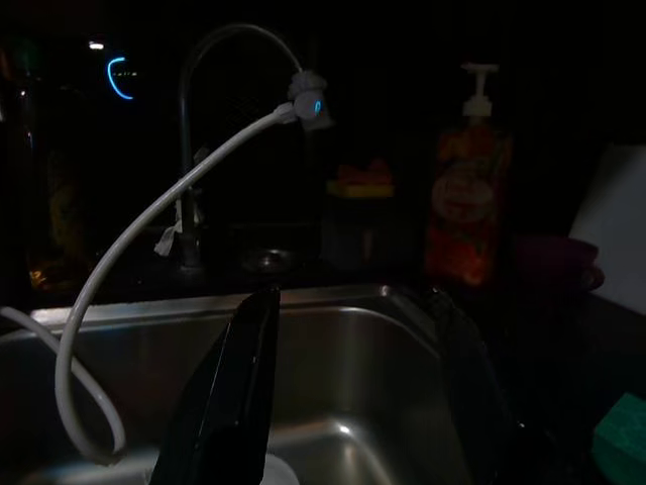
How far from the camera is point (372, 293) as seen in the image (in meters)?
0.563

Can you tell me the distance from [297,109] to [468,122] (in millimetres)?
229

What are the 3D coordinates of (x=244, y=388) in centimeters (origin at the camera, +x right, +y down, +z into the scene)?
(-1.4, 2.6, 7.1)

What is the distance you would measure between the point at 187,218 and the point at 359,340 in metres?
0.263

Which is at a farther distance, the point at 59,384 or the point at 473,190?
the point at 473,190

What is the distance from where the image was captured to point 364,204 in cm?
54.8

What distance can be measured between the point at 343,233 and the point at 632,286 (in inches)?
14.19

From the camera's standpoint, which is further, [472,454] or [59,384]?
[59,384]

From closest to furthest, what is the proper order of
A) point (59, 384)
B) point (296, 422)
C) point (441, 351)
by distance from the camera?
point (441, 351), point (59, 384), point (296, 422)

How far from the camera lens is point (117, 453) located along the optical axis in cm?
37.1

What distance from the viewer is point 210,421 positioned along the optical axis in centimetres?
6.6

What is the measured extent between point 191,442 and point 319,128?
40.1cm

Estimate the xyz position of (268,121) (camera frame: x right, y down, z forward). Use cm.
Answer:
(-5.4, -11.9, 40.9)

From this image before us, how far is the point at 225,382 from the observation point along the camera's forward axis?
7.2cm

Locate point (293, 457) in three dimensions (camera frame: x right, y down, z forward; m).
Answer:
(-0.036, 0.271, 0.498)

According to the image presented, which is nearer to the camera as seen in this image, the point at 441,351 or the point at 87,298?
the point at 441,351

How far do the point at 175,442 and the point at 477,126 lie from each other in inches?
19.90

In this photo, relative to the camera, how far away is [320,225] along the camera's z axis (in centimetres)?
61.3

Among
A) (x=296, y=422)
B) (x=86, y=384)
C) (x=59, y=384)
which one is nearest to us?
(x=59, y=384)

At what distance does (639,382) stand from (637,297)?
0.592 ft

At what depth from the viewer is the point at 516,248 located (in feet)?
1.642

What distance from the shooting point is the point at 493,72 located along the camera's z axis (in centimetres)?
48.5

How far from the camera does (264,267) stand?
55.8 centimetres
